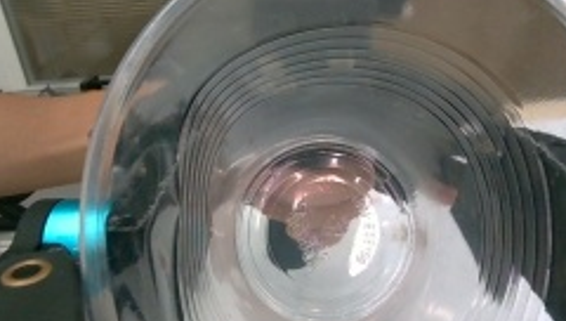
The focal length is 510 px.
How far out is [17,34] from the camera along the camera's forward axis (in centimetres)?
234.5

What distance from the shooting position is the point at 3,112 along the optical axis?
39.7 centimetres

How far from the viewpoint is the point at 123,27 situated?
92.95 inches

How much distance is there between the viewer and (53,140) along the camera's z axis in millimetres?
388

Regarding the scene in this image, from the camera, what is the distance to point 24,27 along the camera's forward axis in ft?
7.64

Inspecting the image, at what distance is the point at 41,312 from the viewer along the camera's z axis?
62mm

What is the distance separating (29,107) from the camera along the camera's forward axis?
0.40 meters

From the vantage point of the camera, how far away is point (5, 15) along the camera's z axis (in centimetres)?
230.8

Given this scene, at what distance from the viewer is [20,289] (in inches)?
2.61
